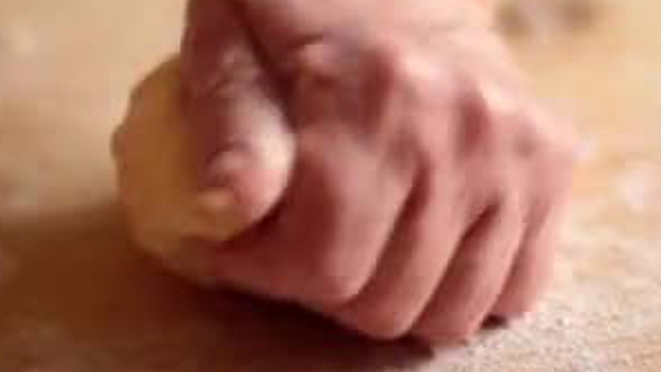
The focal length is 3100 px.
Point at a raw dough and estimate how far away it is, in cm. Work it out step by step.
Position in the image: (165, 179)
Opposite edges: (141, 81), (192, 281)
Size in the image = √((192 − 141)² + (281 − 81)²) = 206 px
Actual size ≈ 5.2 cm
Distance = focal length × actual size ÷ size in the image = 3100 × 5.2 ÷ 206 = 78.3 cm
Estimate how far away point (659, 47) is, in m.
0.949
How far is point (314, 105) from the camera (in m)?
0.739
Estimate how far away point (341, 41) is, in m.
0.750
